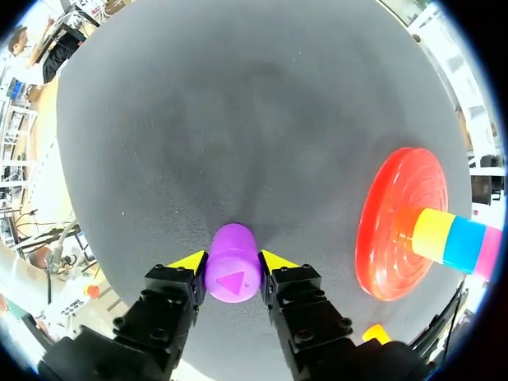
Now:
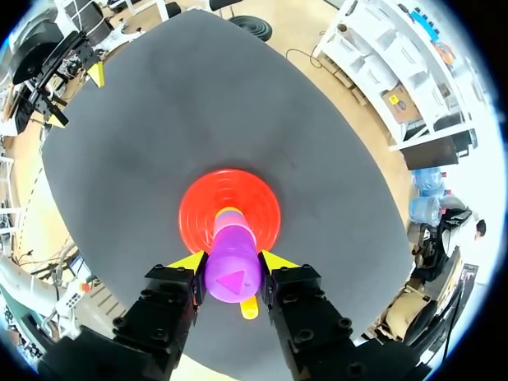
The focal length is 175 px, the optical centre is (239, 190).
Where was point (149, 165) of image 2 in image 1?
[313, 90]
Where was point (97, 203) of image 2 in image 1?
[143, 147]
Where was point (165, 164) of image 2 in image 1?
[347, 100]
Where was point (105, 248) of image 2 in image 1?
[145, 253]
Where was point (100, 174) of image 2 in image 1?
[169, 83]
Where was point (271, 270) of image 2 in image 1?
on the gripper
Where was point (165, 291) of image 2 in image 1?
on the gripper
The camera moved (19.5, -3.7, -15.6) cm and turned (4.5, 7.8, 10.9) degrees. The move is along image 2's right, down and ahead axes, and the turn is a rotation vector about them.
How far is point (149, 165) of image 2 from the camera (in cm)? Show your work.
Same point in image 1: (313, 90)
Lens distortion: too large to triangulate
Estimated depth ≈ 28.8 cm
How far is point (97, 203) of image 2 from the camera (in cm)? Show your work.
Same point in image 1: (143, 147)
Lens distortion: too large to triangulate
Estimated depth ≈ 27.8 cm
